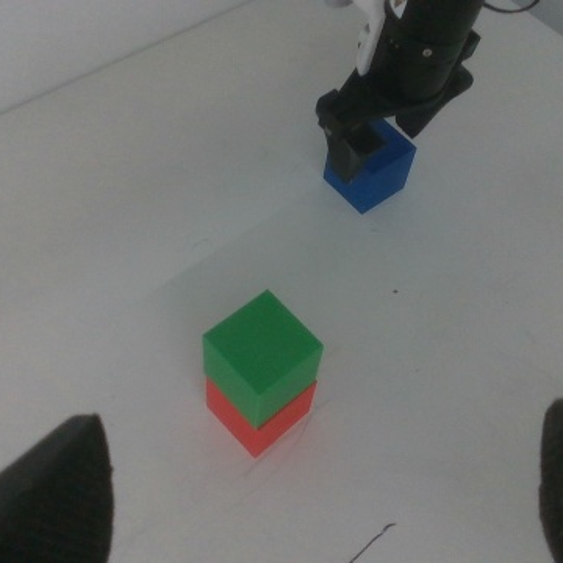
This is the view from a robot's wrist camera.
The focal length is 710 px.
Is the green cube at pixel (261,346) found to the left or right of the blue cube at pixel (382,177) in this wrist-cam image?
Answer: left
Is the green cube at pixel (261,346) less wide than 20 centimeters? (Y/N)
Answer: Y
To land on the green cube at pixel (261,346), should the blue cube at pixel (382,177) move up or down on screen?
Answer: down
